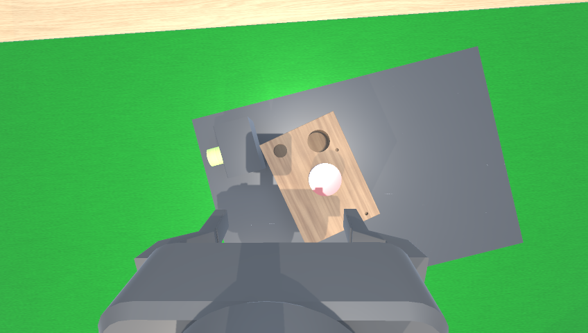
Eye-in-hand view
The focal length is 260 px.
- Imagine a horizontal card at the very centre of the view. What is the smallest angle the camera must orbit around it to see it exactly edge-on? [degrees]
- around 88°
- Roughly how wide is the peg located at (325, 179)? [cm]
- around 4.0 cm
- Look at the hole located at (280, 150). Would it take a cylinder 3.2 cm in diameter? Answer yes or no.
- no
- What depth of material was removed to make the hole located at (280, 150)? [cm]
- around 1.4 cm
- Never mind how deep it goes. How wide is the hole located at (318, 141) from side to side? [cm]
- around 2.8 cm
